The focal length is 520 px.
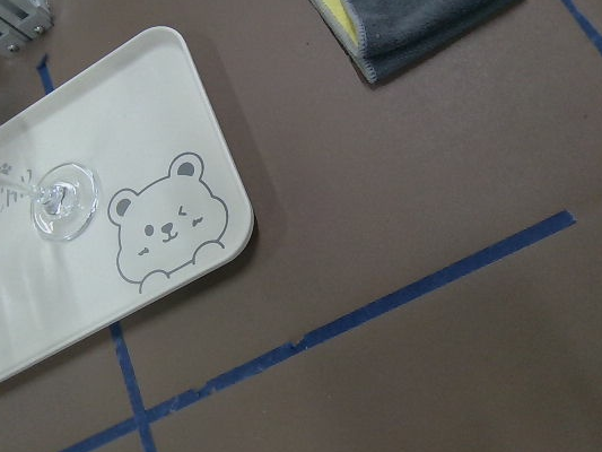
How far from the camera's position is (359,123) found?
376 mm

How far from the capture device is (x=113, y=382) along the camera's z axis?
1.302 feet

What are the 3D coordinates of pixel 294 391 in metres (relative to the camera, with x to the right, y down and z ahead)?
(-0.005, 0.111, 0.349)

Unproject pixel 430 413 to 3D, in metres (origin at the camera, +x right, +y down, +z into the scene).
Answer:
(0.079, 0.114, 0.318)

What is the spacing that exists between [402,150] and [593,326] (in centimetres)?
15.9

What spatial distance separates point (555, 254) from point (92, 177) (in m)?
0.36

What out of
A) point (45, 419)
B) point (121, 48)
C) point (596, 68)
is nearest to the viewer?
point (596, 68)

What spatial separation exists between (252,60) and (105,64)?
140 millimetres

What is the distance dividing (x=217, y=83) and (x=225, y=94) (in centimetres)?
1.4

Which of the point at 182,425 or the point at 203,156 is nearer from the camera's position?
the point at 182,425

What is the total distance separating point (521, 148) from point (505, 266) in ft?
0.25

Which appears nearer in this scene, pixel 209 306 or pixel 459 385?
pixel 459 385

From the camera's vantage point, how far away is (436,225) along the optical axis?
34.2 cm

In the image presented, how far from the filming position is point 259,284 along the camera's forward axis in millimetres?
375

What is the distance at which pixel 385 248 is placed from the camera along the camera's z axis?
0.35m

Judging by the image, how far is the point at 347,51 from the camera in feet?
1.29

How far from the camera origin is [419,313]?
0.33 m

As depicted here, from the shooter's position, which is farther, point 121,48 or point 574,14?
point 121,48

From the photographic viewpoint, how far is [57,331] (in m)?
0.42

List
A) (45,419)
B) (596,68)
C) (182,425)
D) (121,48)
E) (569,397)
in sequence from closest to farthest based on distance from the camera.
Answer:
(569,397)
(596,68)
(182,425)
(45,419)
(121,48)

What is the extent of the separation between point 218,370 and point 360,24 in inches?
10.35

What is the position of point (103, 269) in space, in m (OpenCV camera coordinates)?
(-0.160, 0.035, 0.422)

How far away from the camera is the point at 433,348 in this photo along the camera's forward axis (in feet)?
1.07
